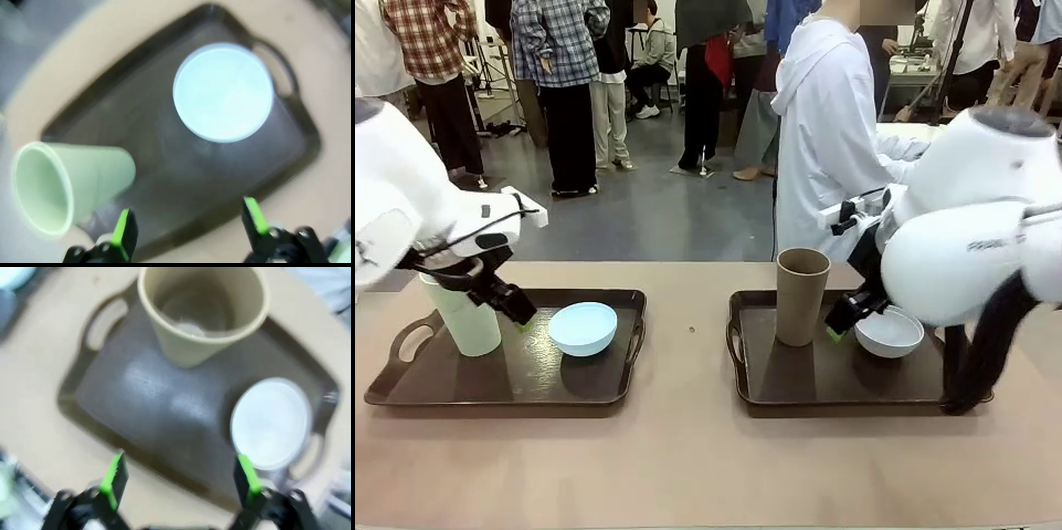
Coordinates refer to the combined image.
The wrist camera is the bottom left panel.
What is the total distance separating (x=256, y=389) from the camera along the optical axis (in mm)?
239

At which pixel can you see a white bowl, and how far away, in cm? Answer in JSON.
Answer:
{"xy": [271, 424], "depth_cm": 25.1}

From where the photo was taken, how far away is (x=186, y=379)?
27.8 cm

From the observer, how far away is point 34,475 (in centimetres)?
27.6

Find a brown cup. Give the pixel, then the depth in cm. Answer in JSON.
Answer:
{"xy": [202, 311], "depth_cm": 27.5}

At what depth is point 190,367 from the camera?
0.27 metres

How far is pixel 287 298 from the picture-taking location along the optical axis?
28.6cm

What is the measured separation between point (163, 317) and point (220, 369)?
11.1 cm

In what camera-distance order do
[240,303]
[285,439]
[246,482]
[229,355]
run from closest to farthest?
[246,482] → [240,303] → [285,439] → [229,355]

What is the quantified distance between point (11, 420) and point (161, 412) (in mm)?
276

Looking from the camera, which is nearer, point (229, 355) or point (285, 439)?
point (285, 439)

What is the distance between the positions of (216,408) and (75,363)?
21.0 centimetres

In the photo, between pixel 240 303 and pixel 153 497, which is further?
pixel 153 497

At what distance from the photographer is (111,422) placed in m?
0.28

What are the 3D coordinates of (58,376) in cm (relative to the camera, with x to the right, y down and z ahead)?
(-18.4, -4.1, 27.2)

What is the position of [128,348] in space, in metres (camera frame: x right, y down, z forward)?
(-0.068, -0.077, 0.272)

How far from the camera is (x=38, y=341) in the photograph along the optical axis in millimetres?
267

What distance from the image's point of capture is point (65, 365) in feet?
0.89

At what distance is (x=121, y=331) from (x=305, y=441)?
0.35 meters
